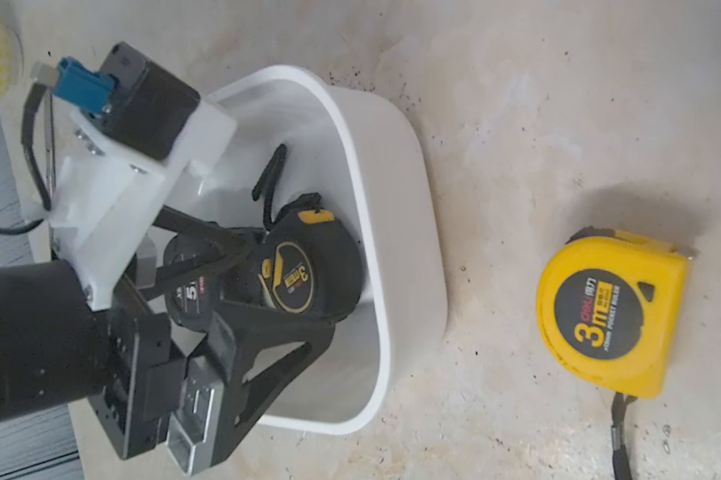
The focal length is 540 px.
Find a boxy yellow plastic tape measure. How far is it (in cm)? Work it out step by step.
Location: (614, 283)
Edges: (590, 381), (624, 232)
Apparent span = sqrt((624 - 590)^2 + (381 - 232)^2) = 153 px
Real span: about 5.8 cm
Depth = focal length * real span / apparent span = 540 * 5.8 / 153 = 20.5 cm
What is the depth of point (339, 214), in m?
0.327
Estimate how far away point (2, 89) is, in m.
0.570
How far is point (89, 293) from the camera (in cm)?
21.0
